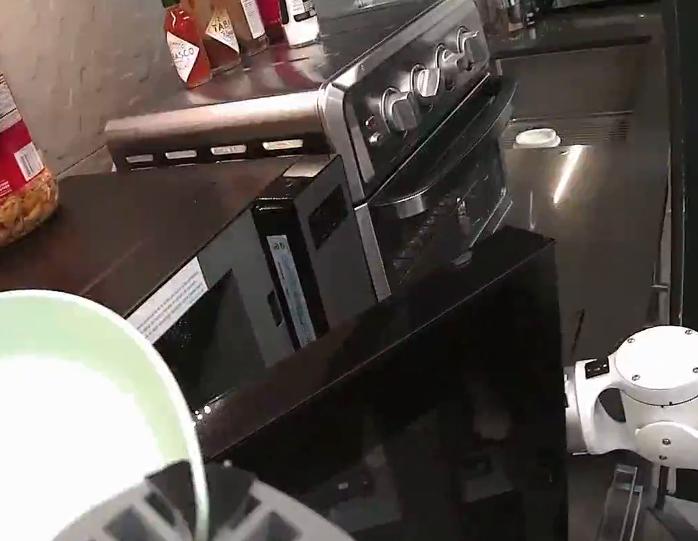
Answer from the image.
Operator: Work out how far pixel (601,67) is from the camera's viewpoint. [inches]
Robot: 63.3 in or so.
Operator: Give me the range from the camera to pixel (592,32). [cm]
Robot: It's 184.6 cm away.
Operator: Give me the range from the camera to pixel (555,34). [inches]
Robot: Around 74.6 in.
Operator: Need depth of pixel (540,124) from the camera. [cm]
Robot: Pixel (540,124) sits about 138.6 cm away.
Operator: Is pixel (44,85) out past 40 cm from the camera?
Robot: yes
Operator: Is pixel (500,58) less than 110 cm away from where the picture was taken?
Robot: no
